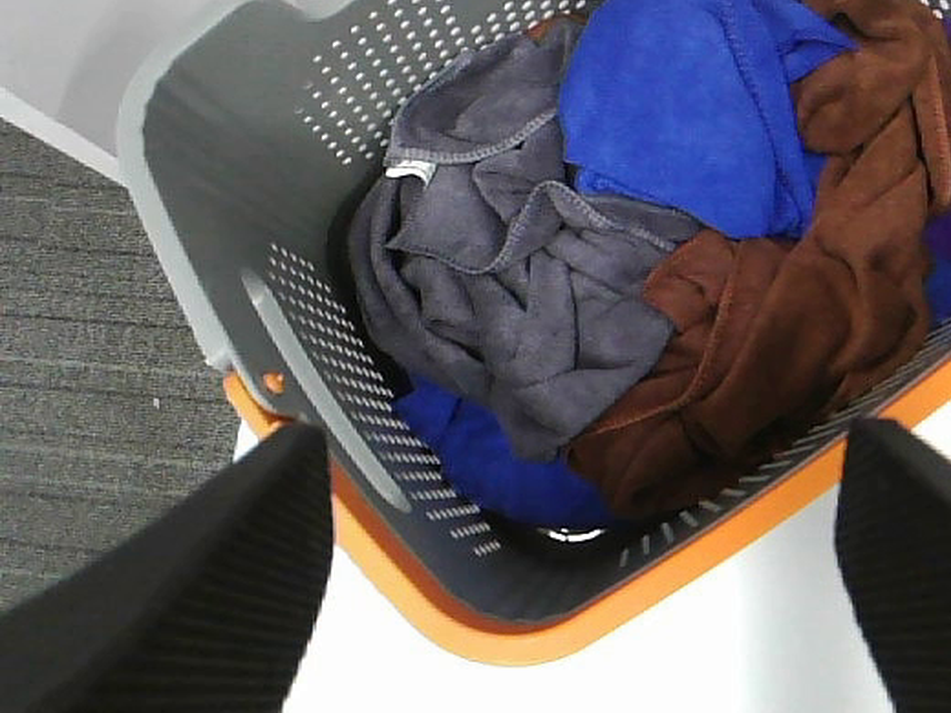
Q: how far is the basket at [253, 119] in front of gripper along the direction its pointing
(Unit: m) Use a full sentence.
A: Looking down the gripper's axis, the fingertips are behind the basket at [253, 119] by 0.281 m.
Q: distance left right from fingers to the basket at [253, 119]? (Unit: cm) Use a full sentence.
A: The left-right offset of the basket at [253, 119] with respect to the end effector is 13.6 cm to the left.
